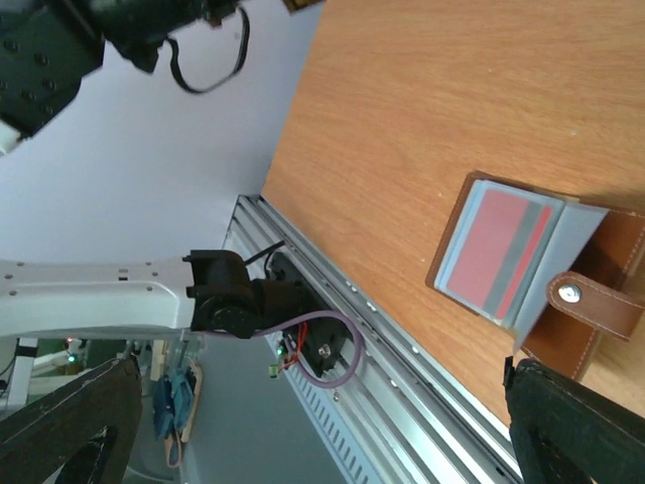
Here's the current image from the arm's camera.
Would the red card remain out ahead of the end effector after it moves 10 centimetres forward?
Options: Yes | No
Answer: Yes
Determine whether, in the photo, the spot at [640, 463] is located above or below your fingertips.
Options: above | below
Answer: below
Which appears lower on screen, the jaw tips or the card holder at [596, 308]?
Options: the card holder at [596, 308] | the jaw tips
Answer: the jaw tips
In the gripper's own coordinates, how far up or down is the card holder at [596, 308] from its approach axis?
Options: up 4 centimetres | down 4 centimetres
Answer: down 4 centimetres
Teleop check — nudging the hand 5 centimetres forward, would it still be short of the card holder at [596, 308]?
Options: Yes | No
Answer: Yes
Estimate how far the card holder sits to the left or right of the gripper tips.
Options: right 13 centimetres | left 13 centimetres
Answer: right 13 centimetres
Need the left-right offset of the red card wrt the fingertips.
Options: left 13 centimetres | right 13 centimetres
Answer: right 13 centimetres
